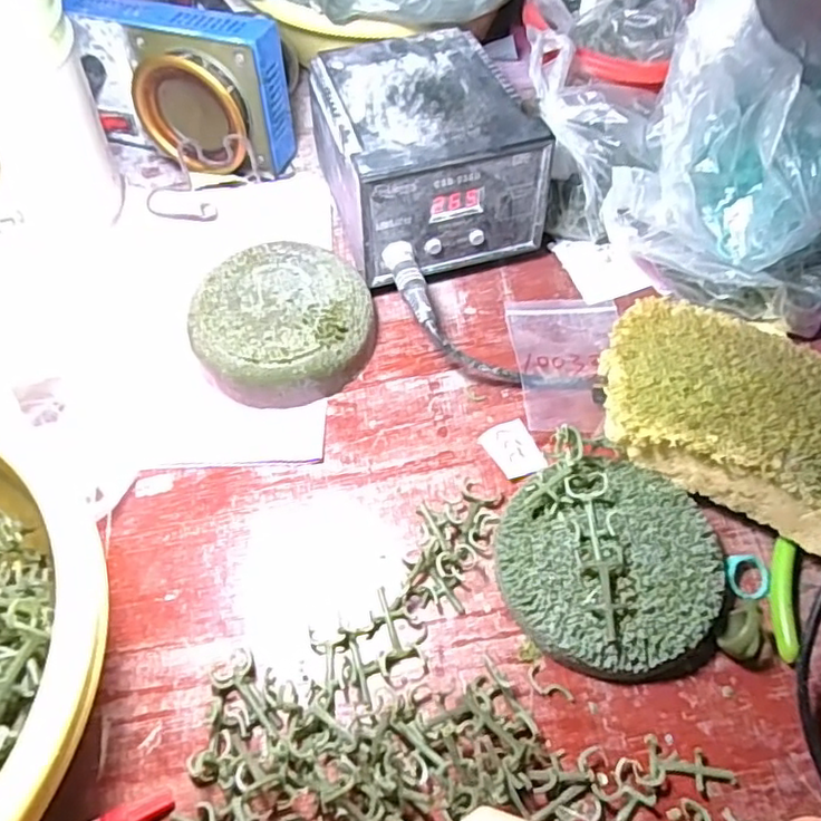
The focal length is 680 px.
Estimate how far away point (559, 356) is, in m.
0.40
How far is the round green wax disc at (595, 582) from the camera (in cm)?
32.7
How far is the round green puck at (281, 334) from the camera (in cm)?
40.0
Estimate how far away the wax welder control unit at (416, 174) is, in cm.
43.4
